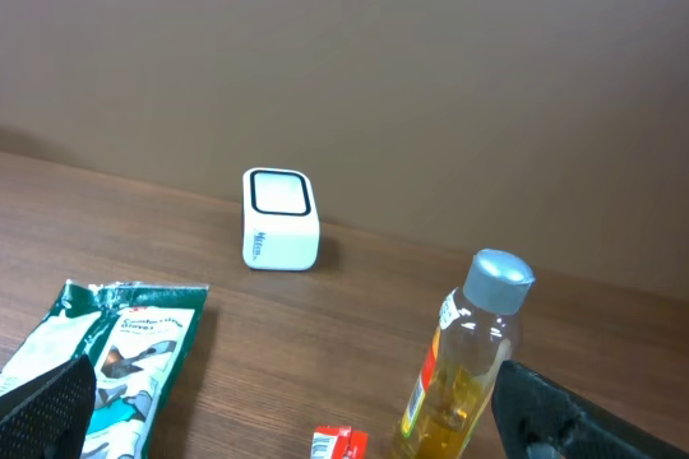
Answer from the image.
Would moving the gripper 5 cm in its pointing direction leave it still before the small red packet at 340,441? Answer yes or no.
Yes
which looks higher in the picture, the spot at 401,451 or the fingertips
The fingertips
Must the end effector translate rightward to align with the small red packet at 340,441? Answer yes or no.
Yes
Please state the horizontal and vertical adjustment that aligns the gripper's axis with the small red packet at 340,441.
Right by 2.7 cm and down by 15.0 cm
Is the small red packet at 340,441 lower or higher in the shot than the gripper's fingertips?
Lower
